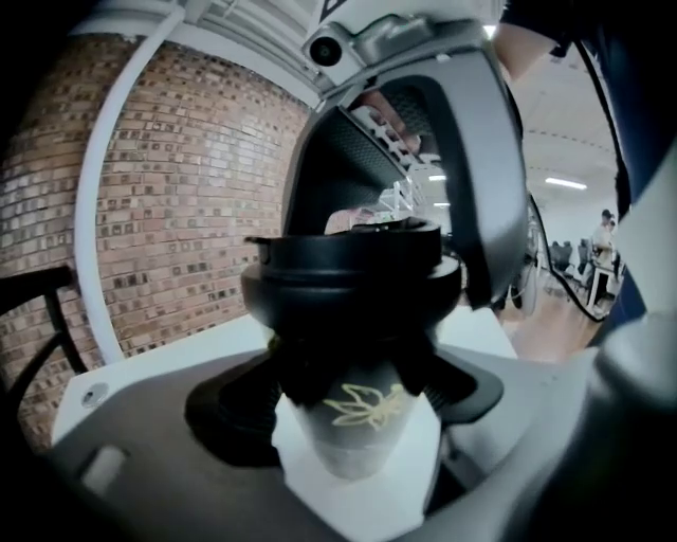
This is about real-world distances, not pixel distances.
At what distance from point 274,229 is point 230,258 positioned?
395 millimetres

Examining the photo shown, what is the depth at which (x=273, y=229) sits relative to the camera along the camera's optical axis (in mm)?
1111

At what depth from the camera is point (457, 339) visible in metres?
0.270

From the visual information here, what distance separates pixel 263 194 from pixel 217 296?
755mm

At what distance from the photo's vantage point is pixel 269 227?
3.534 ft

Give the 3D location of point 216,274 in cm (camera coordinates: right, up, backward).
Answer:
(-75.5, -3.1, -79.7)

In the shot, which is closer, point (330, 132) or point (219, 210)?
point (330, 132)

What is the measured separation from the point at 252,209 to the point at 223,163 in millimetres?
347

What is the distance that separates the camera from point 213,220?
748 millimetres

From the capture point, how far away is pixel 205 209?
0.701m

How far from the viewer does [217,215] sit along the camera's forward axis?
76.6 cm

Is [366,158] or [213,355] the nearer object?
[366,158]

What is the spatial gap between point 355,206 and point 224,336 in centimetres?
38.0

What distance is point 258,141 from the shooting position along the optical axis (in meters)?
0.877

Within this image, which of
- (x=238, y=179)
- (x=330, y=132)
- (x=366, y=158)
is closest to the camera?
(x=330, y=132)

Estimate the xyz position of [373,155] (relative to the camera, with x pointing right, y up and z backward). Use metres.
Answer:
(0.024, 0.092, -0.110)

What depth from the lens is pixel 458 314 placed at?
37.0 cm
